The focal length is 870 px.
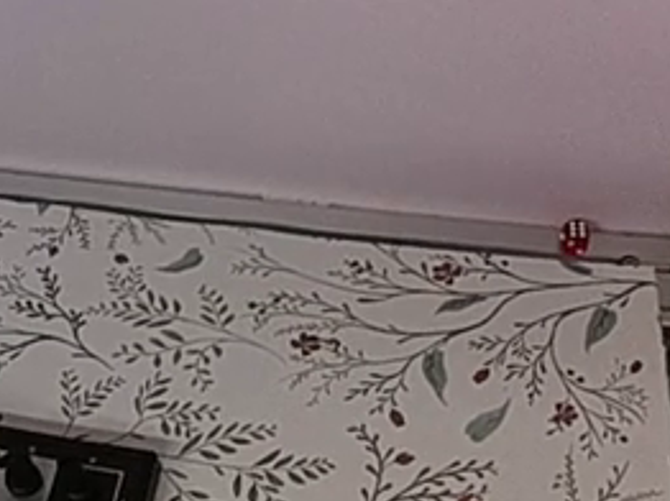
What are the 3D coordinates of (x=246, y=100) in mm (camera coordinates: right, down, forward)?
(-51, -87, 498)

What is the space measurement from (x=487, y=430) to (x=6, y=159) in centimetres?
36.1

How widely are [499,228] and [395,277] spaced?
0.269 feet

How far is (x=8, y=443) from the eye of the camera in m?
0.41

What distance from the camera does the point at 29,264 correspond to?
1.641 ft

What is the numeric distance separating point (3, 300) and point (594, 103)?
0.35 m

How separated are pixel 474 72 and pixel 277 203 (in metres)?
0.15

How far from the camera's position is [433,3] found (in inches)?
17.09

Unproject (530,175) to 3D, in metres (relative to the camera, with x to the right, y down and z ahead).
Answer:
(0.117, -0.044, 0.513)

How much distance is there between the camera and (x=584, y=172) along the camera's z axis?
50.6 cm

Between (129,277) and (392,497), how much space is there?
0.20 metres

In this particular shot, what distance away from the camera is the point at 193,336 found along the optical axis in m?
0.47

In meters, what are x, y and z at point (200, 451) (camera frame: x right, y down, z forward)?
(-0.065, 0.101, 0.425)

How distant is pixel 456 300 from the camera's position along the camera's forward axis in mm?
487

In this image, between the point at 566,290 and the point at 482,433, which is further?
the point at 566,290

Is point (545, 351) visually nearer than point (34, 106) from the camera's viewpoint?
Yes

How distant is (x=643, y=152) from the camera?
489 millimetres

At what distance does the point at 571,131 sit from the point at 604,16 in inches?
3.10

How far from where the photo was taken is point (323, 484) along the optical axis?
1.363 ft

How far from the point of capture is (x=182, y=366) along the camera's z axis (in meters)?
0.46

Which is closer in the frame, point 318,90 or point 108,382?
point 108,382

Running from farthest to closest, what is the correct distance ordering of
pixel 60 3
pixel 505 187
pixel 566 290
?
pixel 505 187 → pixel 566 290 → pixel 60 3

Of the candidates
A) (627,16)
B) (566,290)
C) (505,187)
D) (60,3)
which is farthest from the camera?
(505,187)
